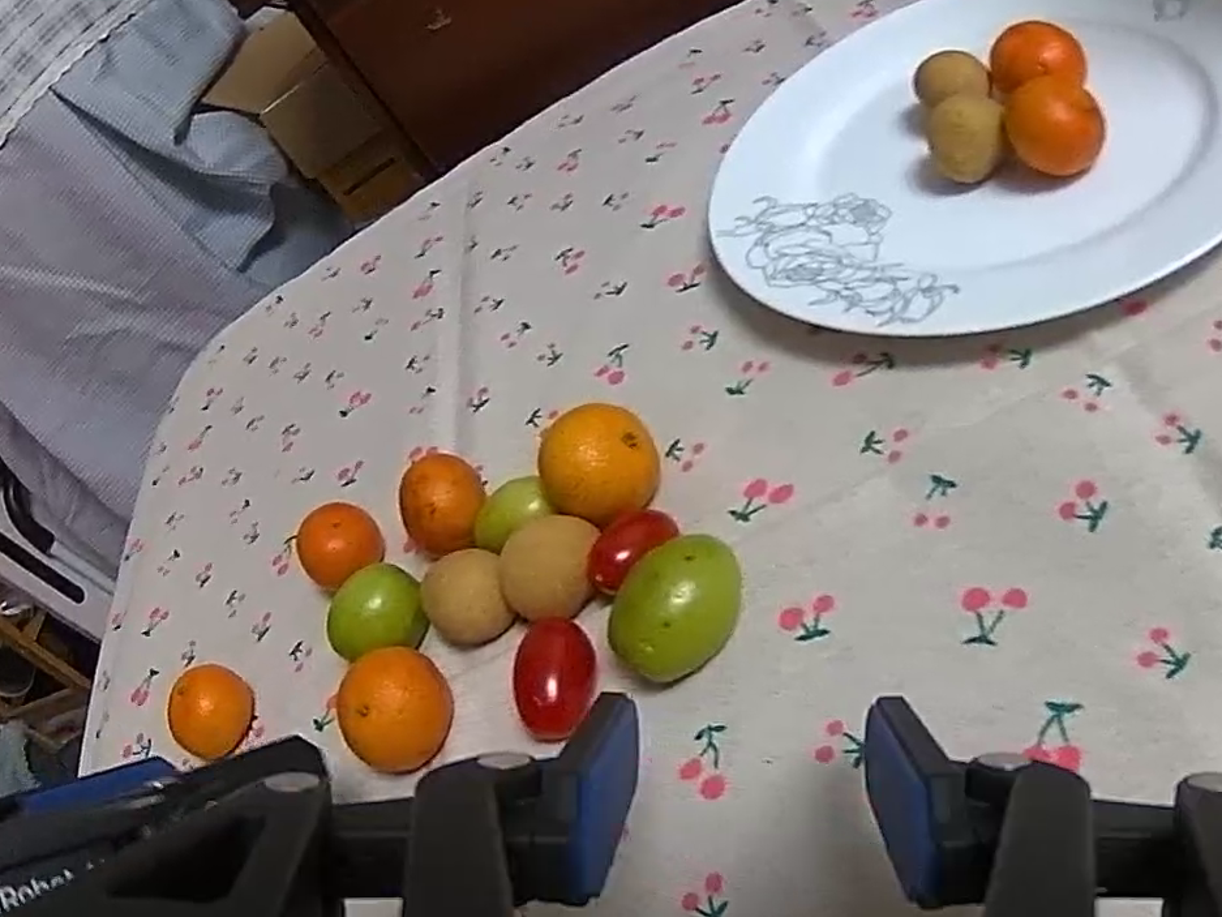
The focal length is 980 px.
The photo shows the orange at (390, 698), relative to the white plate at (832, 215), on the left.
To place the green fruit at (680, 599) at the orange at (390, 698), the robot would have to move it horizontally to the left in the image.
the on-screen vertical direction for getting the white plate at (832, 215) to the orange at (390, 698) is down
